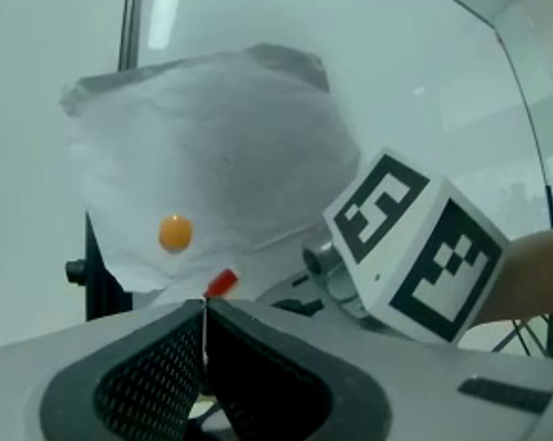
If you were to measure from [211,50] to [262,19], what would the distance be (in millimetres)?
98

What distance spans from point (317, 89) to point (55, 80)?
298 millimetres

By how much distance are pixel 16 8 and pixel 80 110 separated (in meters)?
0.181

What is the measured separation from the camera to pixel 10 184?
19.1 cm

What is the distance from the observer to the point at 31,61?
193 mm

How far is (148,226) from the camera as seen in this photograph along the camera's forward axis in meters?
0.239

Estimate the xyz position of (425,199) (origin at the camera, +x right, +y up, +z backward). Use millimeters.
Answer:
(68, 8, -132)

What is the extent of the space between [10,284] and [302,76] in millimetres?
379

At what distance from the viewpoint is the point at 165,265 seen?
0.812ft

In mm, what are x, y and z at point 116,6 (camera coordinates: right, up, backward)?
(-173, 245, -234)

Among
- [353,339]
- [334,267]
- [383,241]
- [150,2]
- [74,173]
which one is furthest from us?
[150,2]

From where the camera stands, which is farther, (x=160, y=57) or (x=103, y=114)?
(x=160, y=57)

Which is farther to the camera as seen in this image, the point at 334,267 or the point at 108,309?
the point at 108,309

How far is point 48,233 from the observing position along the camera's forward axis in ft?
0.686

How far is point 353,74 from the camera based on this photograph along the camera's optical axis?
0.385 metres

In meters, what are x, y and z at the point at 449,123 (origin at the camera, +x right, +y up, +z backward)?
(0.330, 0.163, -0.506)

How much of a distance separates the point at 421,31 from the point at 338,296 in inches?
24.10

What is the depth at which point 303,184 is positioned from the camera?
31.8cm

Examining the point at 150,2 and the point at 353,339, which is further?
the point at 150,2

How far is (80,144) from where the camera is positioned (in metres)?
0.205

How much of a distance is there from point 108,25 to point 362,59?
362mm

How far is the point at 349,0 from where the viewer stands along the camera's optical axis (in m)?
0.415

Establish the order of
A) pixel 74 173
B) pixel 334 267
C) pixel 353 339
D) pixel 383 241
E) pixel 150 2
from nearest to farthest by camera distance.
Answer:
pixel 353 339 → pixel 383 241 → pixel 334 267 → pixel 74 173 → pixel 150 2
